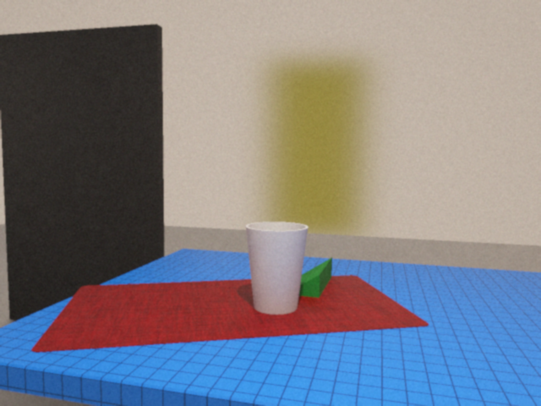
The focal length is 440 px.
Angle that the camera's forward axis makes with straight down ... 85°
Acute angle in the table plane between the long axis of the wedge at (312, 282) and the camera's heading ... 16°
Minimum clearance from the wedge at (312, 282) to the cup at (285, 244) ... 31 millimetres
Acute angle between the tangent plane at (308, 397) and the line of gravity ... 90°
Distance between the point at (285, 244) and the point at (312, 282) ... 123 millimetres
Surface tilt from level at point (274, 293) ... 83°
